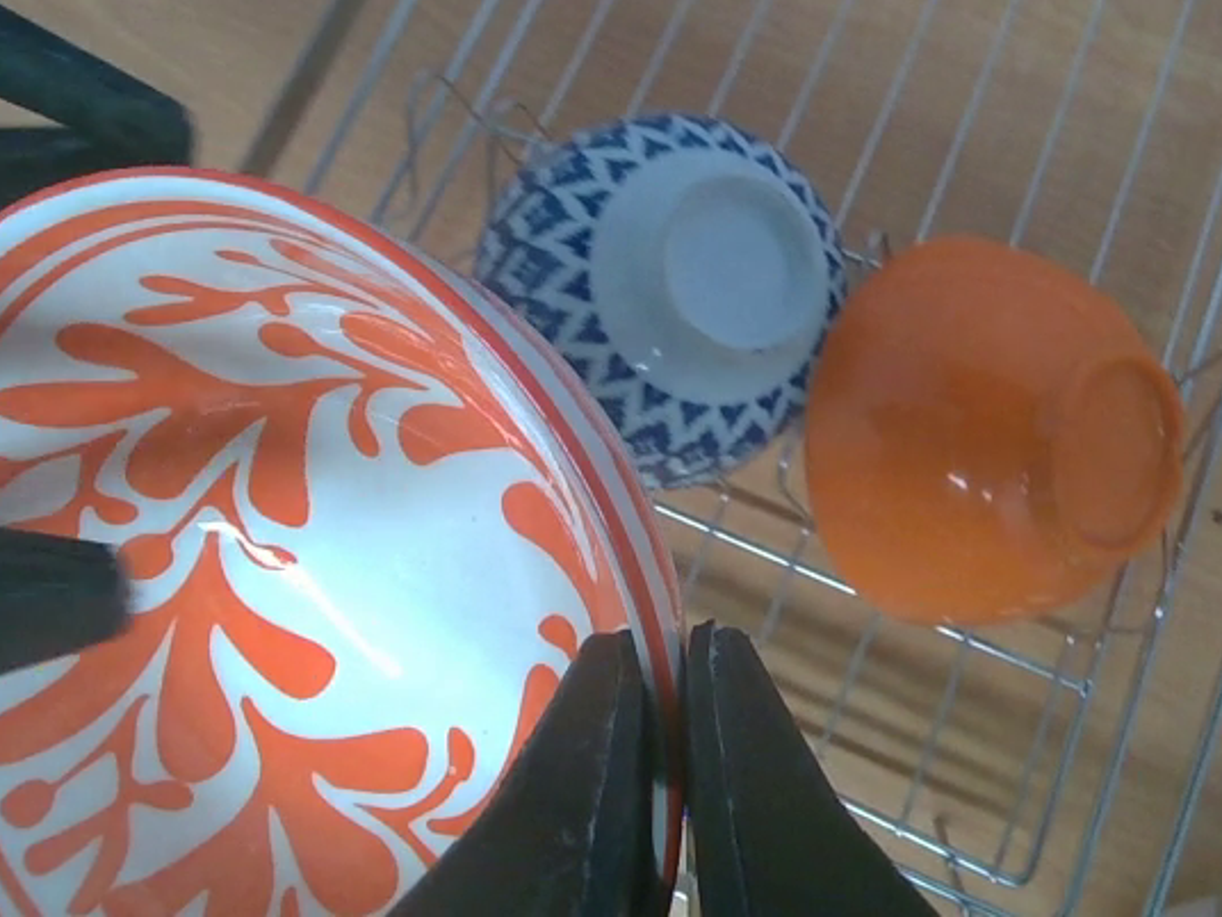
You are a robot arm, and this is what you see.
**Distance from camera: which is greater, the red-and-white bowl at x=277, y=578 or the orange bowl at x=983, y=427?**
the orange bowl

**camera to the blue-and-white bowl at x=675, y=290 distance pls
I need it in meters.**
0.223 meters

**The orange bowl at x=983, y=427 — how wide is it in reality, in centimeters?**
9.7 centimeters

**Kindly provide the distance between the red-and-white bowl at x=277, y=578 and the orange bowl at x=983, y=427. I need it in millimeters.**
165 millimeters

